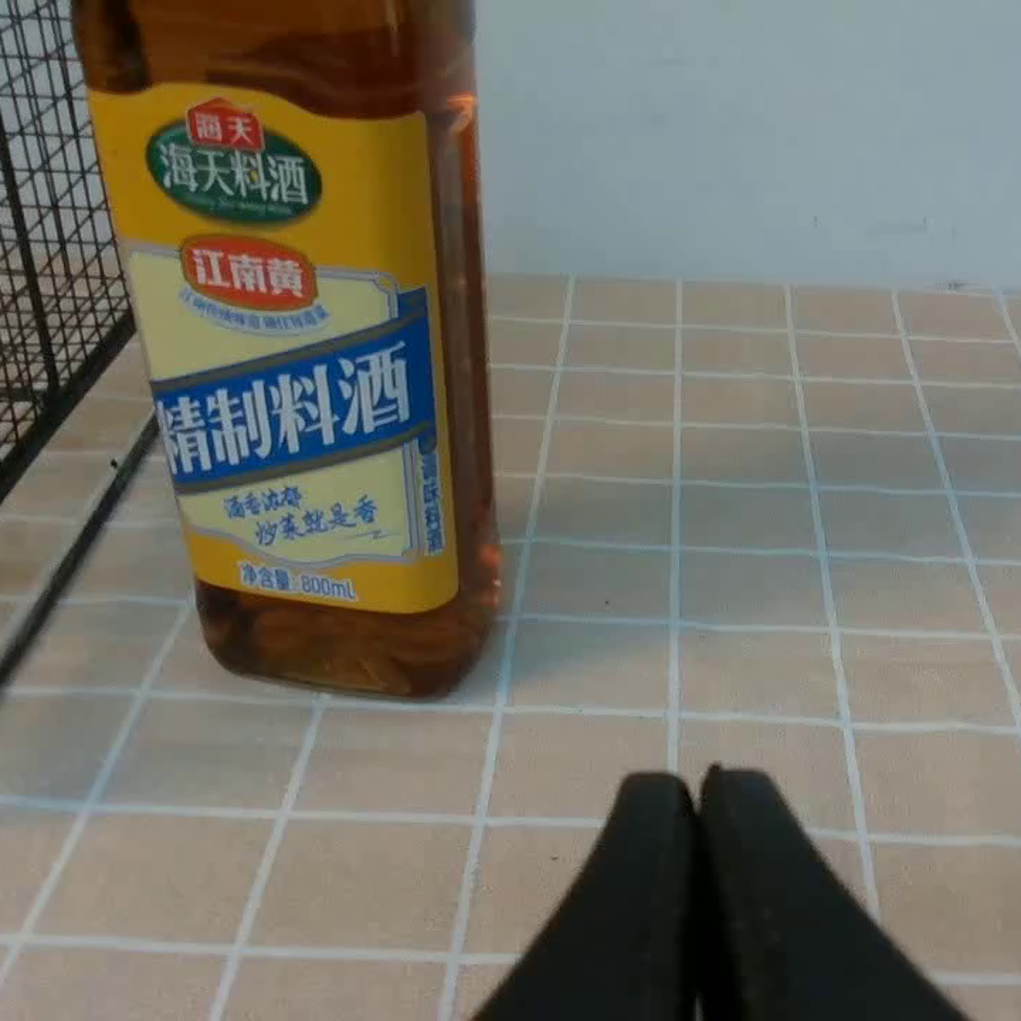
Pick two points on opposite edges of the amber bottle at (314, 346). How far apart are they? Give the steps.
Physical size ≈ 7.5 cm
Endpoints: (146, 355), (485, 338)
Size in pixels = sqrt((485 - 146)^2 + (355 - 338)^2) = 339 px
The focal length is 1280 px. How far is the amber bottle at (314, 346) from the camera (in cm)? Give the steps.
Depth = focal length * physical size / size in pixels = 1280 * 7.5 / 339 = 28.3 cm
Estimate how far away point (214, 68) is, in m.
0.246
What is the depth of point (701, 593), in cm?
39.8
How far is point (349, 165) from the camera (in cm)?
25.4
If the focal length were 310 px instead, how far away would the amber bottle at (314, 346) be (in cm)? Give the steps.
Depth = focal length * physical size / size in pixels = 310 * 7.5 / 339 = 6.9 cm
